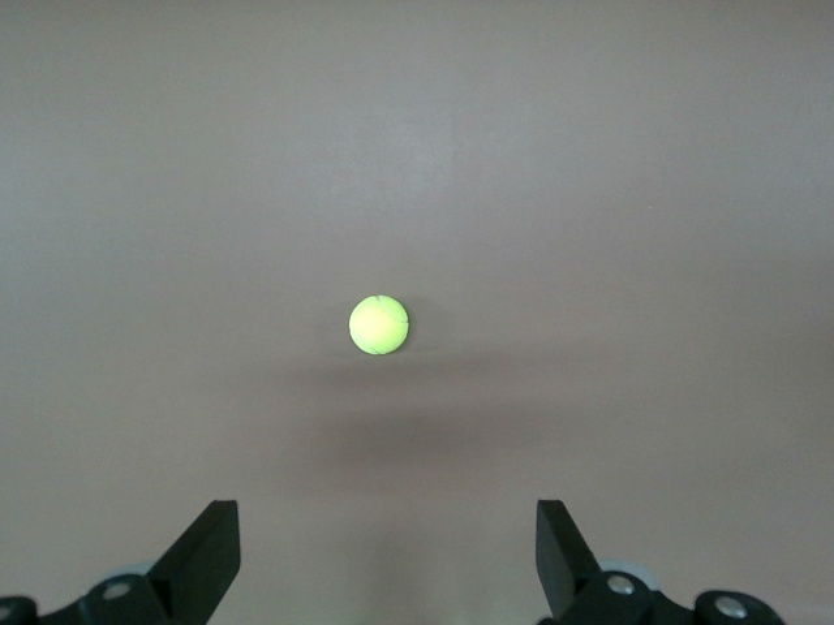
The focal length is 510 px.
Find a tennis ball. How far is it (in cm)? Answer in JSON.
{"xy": [378, 324], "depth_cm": 55.1}
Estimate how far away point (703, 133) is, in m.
0.56
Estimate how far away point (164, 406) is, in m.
0.62
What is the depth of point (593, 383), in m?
0.60
